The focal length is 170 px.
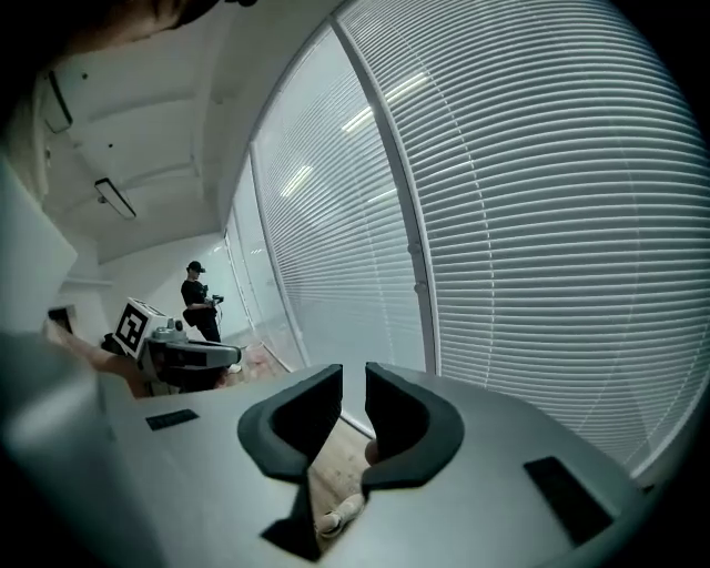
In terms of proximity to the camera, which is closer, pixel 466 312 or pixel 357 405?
pixel 466 312

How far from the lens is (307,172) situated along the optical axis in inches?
28.79

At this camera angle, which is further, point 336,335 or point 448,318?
point 336,335

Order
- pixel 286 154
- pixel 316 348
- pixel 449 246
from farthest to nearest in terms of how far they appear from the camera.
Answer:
pixel 316 348
pixel 286 154
pixel 449 246

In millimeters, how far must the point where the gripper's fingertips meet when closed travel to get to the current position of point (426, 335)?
497

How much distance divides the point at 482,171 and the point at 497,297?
1.056 feet

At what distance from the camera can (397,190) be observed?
0.470 m

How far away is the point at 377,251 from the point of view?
58.0cm

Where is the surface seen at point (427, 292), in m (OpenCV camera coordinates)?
(0.223, 0.033, 0.487)

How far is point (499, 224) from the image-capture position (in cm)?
31.7

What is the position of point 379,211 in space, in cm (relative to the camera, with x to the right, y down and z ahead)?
(8.5, -23.5, 53.3)

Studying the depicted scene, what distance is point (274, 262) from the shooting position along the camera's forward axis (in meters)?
1.283

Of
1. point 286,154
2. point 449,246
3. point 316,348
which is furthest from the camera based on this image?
point 316,348

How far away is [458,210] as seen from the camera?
0.374 metres

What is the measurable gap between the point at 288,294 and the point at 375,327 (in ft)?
2.685

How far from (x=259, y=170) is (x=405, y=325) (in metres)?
1.581

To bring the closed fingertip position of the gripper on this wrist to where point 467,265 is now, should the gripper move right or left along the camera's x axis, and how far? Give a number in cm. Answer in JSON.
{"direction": "right", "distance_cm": 30.7}

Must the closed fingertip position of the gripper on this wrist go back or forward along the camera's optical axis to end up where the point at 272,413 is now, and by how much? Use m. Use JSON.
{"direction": "back", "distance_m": 0.054}

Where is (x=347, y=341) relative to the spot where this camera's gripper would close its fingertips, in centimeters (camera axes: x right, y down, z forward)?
(-2.9, 26.1, 74.3)

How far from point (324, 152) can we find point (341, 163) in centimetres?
13.2

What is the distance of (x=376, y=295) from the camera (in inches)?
25.04

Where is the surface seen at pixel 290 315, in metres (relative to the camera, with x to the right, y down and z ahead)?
(-0.539, 0.286, 1.333)

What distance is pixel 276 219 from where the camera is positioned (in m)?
1.086

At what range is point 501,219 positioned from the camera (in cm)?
30.9

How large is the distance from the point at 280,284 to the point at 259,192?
31.94 inches

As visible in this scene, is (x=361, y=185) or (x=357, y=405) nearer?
(x=361, y=185)

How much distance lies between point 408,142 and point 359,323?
0.712m
